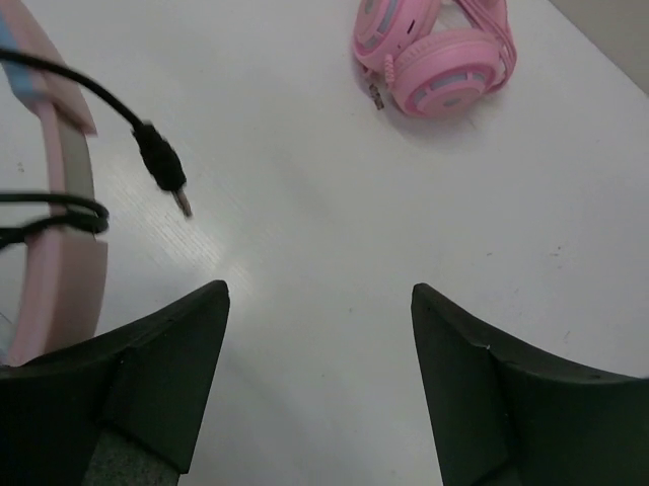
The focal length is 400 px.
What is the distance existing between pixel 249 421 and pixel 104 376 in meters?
0.281

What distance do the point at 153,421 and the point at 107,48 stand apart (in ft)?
1.314

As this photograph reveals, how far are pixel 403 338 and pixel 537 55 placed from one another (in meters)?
0.404

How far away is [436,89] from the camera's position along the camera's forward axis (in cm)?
36.4

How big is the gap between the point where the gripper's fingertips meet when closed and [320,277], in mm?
217

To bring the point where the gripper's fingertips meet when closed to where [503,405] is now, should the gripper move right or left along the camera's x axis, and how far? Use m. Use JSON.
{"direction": "right", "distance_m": 0.035}

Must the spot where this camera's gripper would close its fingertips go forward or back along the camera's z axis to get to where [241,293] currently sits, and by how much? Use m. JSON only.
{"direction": "forward", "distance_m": 0.197}

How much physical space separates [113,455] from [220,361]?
265 mm

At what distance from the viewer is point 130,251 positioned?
0.334 meters

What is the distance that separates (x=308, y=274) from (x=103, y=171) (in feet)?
0.660

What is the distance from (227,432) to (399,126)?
336 mm

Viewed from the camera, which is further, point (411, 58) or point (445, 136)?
point (445, 136)

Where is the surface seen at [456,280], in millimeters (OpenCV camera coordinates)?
(123, 41, 397)

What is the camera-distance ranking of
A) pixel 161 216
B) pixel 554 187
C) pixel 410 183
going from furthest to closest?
pixel 554 187, pixel 410 183, pixel 161 216

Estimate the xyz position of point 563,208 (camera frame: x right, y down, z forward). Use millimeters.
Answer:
(262, -37, 450)

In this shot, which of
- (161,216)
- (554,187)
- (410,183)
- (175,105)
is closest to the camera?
(161,216)

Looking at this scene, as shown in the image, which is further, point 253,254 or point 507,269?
point 507,269

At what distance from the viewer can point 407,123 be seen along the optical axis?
430 mm

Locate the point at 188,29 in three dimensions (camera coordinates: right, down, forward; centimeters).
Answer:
(-14.7, -21.3, 39.8)

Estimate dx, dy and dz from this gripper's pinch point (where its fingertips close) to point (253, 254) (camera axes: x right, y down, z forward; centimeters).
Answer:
(-6.6, -0.6, 20.7)

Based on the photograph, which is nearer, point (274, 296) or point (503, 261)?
point (274, 296)

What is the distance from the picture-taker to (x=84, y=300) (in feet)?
0.291

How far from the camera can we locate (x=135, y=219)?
13.43 inches

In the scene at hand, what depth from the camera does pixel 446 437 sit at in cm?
10.3

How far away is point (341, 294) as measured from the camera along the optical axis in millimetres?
366

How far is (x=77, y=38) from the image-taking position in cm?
36.9

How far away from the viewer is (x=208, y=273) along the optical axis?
1.128 ft
